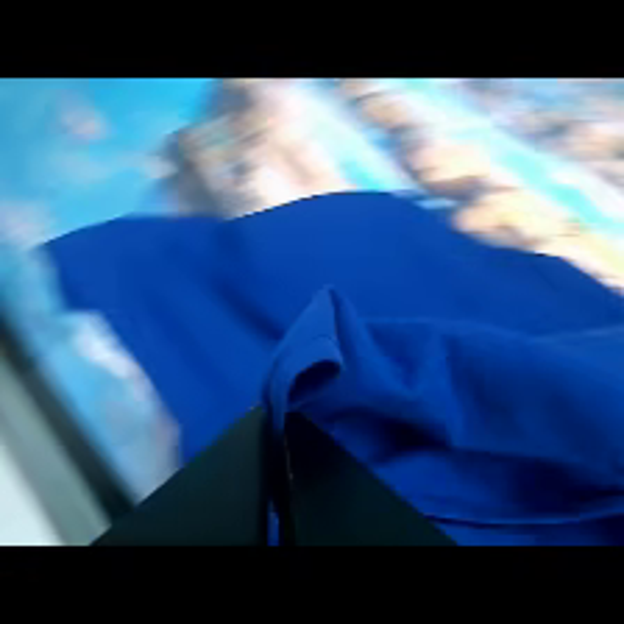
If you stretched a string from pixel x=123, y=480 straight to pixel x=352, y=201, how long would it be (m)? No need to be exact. Around 0.31 meters.
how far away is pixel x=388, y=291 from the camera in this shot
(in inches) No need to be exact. It's 20 inches away.
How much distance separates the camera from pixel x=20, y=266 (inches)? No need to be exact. That's 26 inches.
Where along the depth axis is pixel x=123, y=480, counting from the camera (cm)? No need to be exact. Somewhere near 55 centimeters.
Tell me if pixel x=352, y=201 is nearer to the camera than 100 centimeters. Yes
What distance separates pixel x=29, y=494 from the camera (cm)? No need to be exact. Roughly 58 centimeters from the viewpoint.
